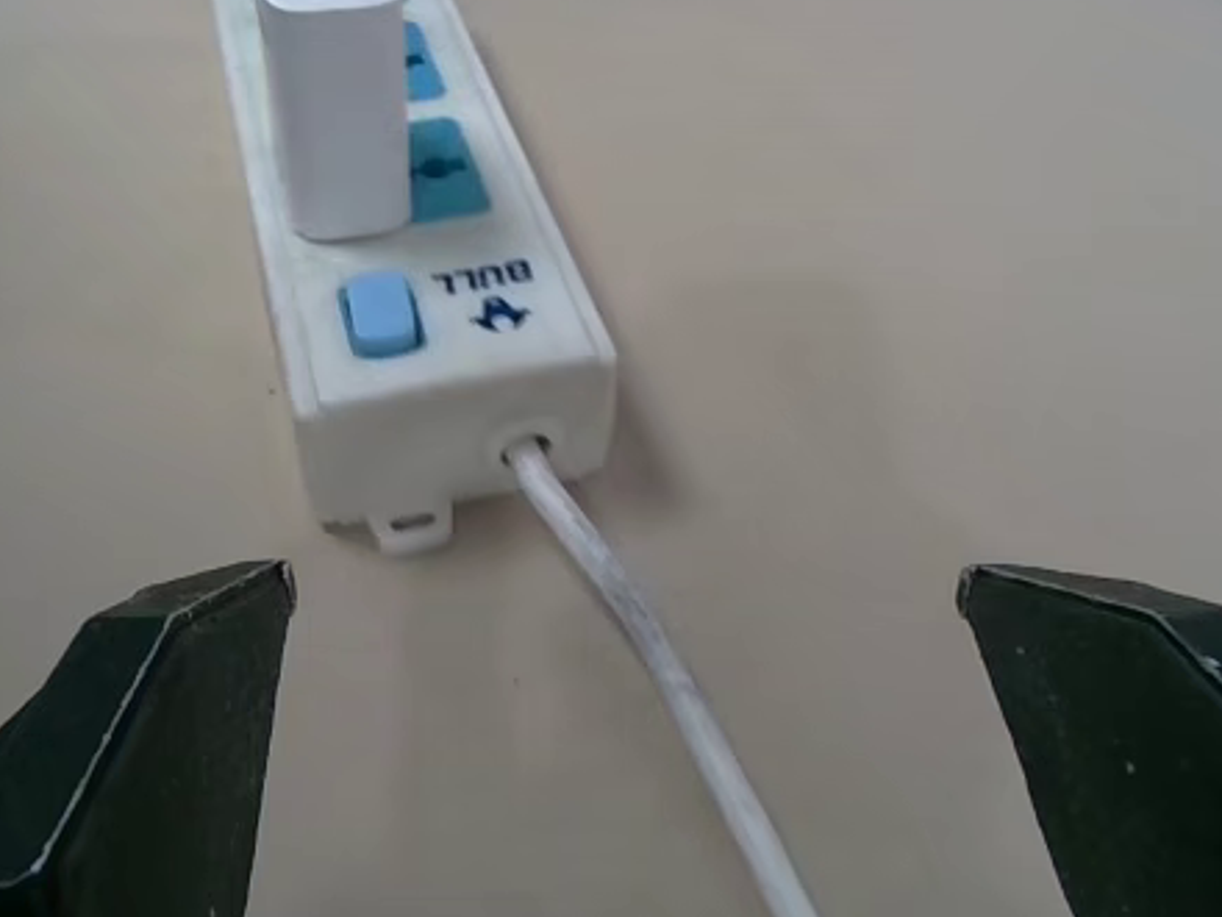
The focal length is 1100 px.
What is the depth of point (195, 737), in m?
0.075
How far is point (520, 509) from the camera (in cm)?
21.4
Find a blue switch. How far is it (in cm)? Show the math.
Location: (381, 320)
Edge pixels: (344, 323), (414, 307)
Apparent size = √((414 − 344)² + (323 − 307)²) = 72 px
Real size ≈ 1.2 cm
Distance = focal length × real size ÷ apparent size = 1100 × 1.2 ÷ 72 = 18.3 cm
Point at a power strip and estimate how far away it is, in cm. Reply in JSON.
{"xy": [442, 343], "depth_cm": 18.7}
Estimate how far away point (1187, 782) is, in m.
0.072
